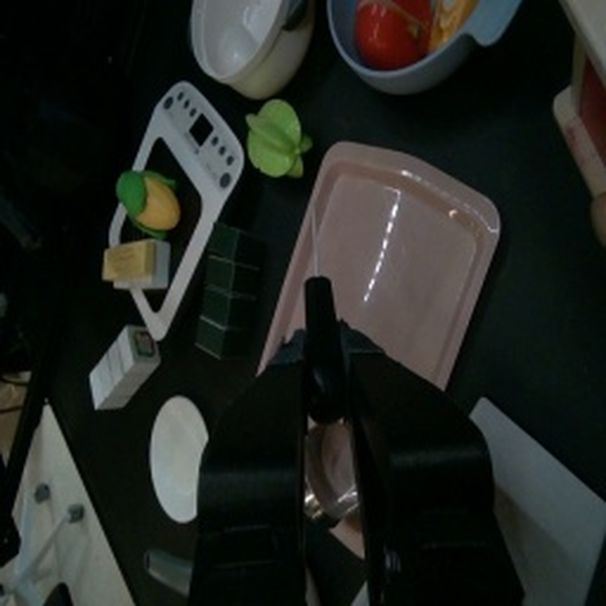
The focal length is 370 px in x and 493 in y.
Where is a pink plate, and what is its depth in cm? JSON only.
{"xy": [408, 245], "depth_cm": 28.9}
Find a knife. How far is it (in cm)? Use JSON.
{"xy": [316, 330], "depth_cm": 12.8}
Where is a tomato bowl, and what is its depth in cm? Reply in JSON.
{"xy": [401, 31], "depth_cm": 25.1}
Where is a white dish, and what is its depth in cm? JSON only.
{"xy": [178, 453], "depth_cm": 42.1}
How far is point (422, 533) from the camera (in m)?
0.070
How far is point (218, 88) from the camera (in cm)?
41.9
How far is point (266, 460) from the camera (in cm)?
7.3
